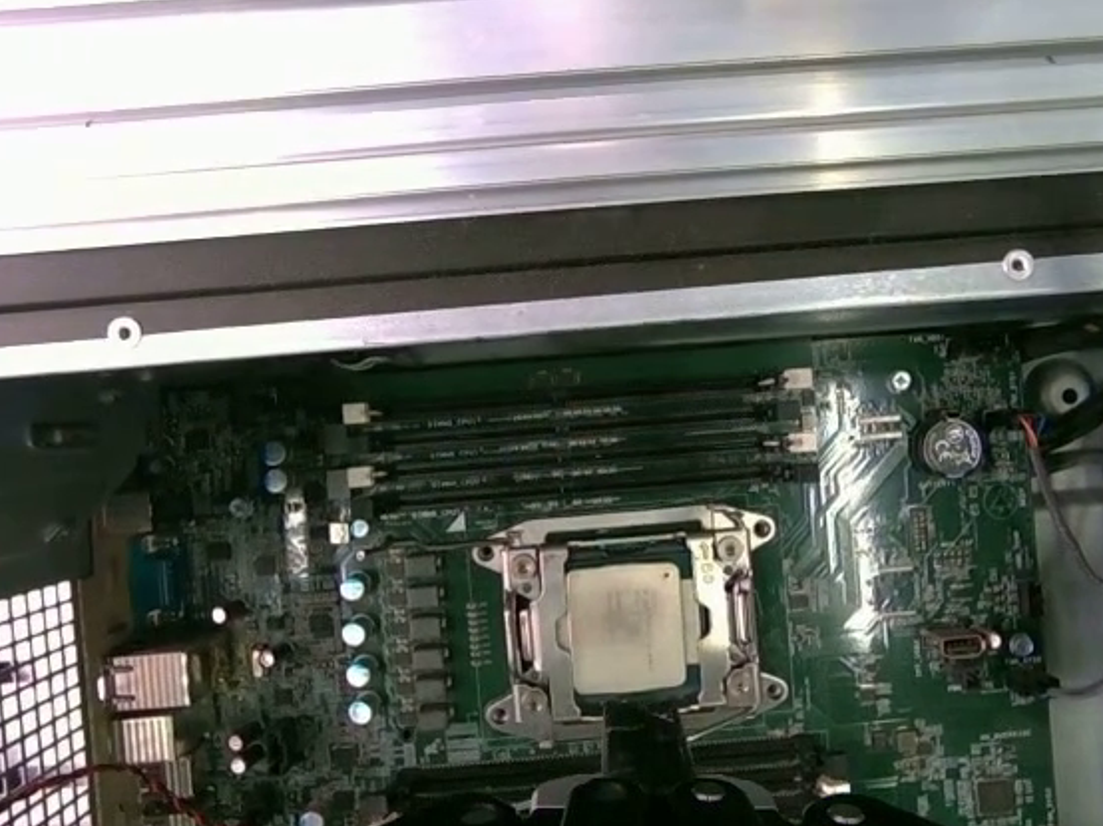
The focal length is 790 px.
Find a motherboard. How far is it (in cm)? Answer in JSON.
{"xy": [407, 572], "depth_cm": 26.2}
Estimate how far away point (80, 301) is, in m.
0.12
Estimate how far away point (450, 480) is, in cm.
26.7
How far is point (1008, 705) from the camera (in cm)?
27.2
